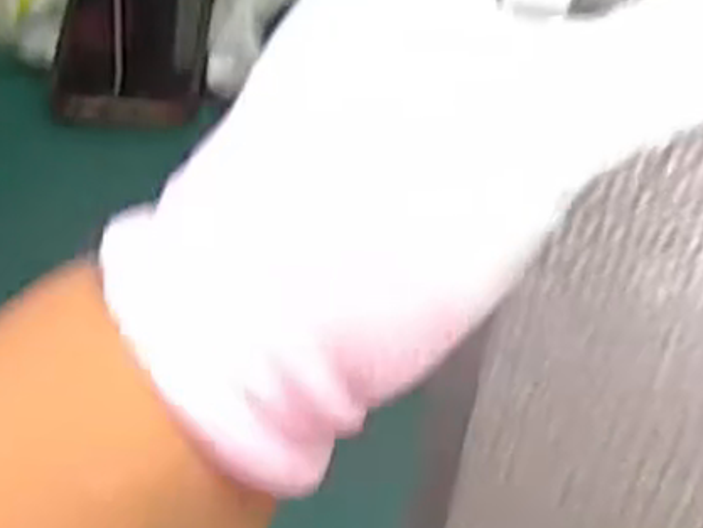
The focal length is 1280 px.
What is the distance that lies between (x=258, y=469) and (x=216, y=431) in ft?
0.05

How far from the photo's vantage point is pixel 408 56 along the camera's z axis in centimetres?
23.4

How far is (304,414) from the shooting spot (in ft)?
0.74

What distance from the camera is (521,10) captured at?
231 millimetres

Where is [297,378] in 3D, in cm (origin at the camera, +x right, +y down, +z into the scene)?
(-0.9, 2.0, 22.1)

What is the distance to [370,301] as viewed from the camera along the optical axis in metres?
0.22

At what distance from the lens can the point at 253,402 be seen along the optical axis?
8.61 inches

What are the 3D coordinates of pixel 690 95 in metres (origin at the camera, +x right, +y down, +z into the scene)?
(0.058, -0.029, 0.222)

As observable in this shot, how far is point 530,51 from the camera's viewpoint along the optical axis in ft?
0.75

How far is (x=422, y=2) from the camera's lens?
0.773ft

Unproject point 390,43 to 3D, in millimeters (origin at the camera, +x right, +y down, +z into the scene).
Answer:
(7, -40, 235)

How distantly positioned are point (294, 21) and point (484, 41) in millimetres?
37

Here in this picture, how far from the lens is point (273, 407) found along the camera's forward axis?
0.729 ft

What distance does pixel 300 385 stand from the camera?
22.2 cm
